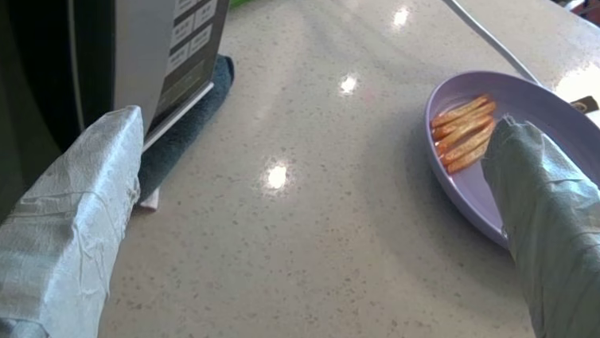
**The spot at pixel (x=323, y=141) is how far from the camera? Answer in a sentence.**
The spot at pixel (x=323, y=141) is at a depth of 406 mm.

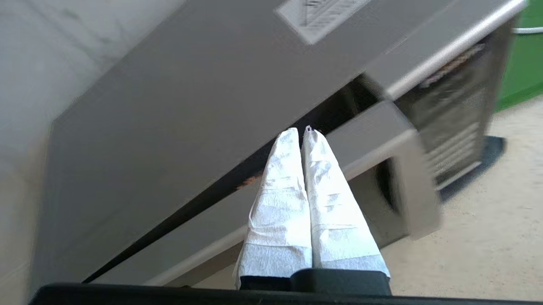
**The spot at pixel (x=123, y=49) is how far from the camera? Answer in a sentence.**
The spot at pixel (x=123, y=49) is at a depth of 435 mm.

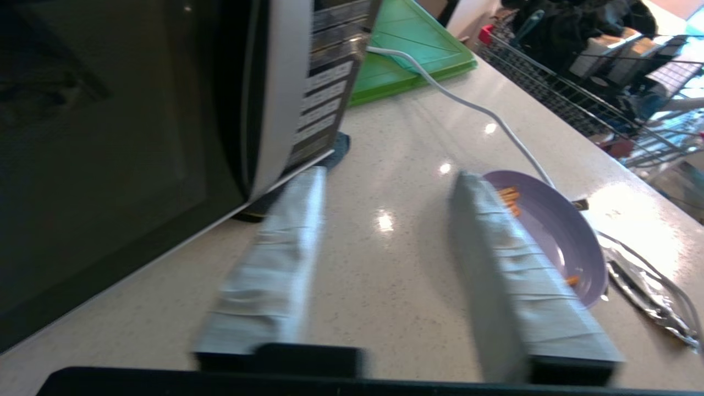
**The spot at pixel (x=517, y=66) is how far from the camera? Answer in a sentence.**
The spot at pixel (x=517, y=66) is at a depth of 1044 mm.

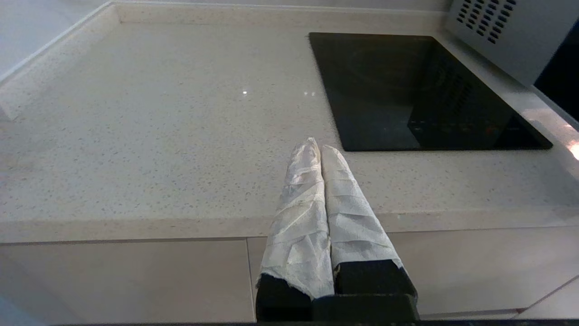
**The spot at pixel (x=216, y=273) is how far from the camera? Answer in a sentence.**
The spot at pixel (x=216, y=273) is at a depth of 363 mm.

